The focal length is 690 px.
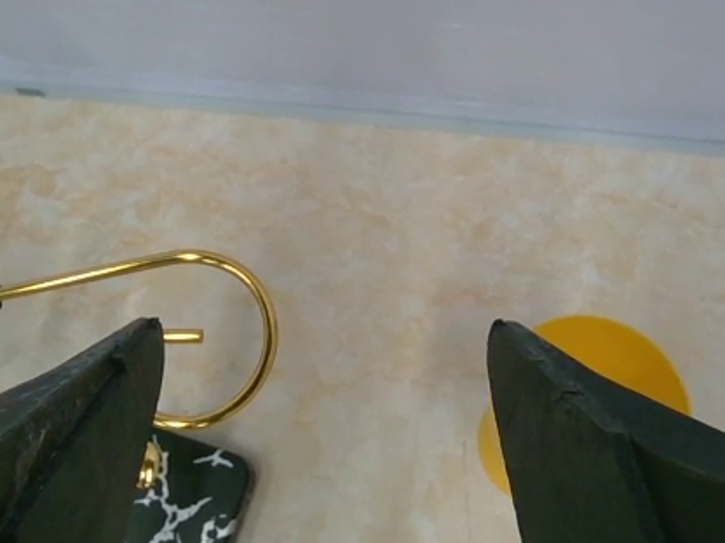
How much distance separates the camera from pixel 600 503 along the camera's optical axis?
0.09 metres

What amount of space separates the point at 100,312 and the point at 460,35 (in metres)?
0.33

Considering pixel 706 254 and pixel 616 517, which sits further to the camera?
pixel 706 254

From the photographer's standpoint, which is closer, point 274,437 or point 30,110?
point 274,437

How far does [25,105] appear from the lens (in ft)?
1.90

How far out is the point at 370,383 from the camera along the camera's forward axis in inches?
18.64

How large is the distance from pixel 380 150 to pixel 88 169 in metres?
0.24

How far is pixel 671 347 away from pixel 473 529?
0.589ft

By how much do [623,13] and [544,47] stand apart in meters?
0.06

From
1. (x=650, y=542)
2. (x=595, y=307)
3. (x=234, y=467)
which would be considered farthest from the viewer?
(x=595, y=307)

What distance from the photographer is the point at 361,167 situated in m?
0.53

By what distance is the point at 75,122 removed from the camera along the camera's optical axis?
1.860ft

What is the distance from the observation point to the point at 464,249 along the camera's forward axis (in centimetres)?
49.9

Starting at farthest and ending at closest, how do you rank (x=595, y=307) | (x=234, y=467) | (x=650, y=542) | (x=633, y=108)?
(x=633, y=108), (x=595, y=307), (x=234, y=467), (x=650, y=542)

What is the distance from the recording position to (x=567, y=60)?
0.47 metres

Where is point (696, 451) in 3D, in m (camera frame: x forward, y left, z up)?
(0.081, -0.039, -0.021)

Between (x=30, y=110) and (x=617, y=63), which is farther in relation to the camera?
(x=30, y=110)

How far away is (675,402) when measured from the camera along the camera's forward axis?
0.30 m

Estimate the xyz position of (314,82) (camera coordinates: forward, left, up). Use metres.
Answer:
(0.549, 0.039, 0.154)

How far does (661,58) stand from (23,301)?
1.623 feet

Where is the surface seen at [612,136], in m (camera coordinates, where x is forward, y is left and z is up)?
(0.520, -0.191, 0.103)

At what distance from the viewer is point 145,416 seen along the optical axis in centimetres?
13.6

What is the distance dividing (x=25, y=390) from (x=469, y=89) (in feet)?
1.55
